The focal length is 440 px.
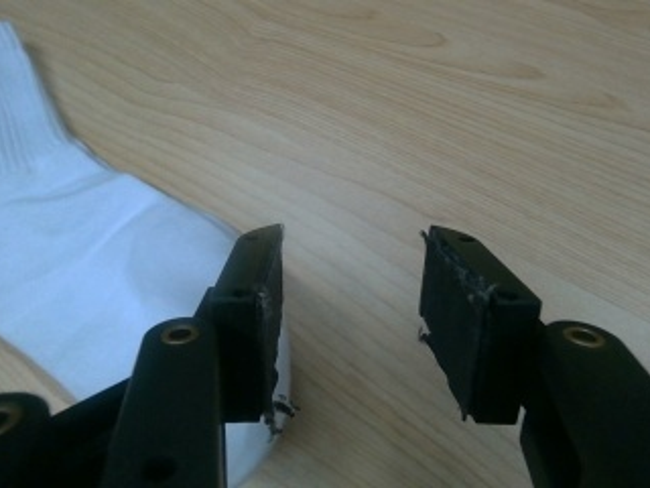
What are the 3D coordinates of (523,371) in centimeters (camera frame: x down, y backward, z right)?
(2.1, -7.4, 3.3)

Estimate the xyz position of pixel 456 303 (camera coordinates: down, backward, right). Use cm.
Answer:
(1.1, -8.4, 2.5)

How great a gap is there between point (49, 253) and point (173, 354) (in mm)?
150

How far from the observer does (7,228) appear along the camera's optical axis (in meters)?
0.188

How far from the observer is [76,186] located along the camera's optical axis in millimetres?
197

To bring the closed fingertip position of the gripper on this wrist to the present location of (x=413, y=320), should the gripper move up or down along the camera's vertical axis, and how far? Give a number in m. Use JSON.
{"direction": "down", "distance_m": 0.022}

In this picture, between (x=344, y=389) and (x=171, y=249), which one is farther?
(x=171, y=249)

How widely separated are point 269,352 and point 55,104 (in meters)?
0.221

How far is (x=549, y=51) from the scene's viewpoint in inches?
8.70

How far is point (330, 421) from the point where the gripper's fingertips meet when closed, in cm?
6.8

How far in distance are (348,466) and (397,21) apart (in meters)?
0.217

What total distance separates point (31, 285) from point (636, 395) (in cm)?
19.8

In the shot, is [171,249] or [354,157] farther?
[354,157]

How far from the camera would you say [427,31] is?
23.3cm

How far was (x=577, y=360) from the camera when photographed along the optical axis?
2.55 inches

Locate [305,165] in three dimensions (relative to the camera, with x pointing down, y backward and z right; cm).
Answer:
(-3.5, -20.1, -0.9)

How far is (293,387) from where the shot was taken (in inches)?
6.23

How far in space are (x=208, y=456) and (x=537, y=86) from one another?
222 millimetres

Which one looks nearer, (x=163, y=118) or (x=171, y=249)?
(x=171, y=249)

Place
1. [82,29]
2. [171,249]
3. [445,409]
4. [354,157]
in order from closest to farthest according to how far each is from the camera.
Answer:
[445,409], [171,249], [354,157], [82,29]

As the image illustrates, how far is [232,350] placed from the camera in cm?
7.5

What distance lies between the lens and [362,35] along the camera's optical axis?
0.772ft

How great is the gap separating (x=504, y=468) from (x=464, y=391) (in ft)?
0.276

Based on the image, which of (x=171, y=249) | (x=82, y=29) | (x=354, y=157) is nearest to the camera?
(x=171, y=249)

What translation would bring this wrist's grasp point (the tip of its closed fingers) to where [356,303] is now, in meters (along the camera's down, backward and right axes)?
(0.017, -0.058, 0.007)

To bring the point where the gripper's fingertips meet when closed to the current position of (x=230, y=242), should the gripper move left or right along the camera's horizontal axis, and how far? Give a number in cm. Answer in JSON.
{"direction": "left", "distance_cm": 4.4}

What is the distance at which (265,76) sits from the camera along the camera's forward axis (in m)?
0.227
